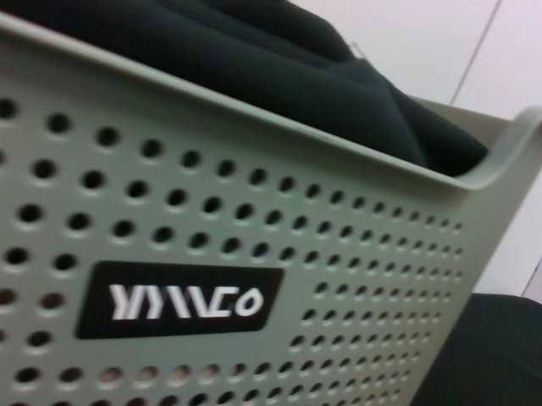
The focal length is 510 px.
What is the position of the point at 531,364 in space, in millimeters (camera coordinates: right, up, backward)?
(269, -162, -526)

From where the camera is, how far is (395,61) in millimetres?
470

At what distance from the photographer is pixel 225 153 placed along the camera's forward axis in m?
0.14

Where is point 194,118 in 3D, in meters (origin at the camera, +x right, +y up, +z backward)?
(-0.017, 0.021, -0.127)

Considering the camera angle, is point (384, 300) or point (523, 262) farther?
point (523, 262)

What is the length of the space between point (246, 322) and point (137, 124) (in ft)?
0.25

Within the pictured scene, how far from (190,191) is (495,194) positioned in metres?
0.14

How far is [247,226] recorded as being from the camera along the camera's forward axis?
15.0 cm

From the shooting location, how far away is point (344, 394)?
0.21m

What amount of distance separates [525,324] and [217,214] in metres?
0.63

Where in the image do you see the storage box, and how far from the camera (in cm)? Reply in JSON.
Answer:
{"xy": [339, 255], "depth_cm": 17.8}

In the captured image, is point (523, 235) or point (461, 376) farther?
point (523, 235)

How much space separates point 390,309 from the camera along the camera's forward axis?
209 mm

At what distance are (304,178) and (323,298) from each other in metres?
0.05

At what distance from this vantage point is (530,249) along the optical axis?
2.454ft

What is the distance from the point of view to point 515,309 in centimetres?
70.6

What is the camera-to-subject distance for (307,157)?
0.490 ft

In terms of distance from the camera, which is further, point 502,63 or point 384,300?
point 502,63
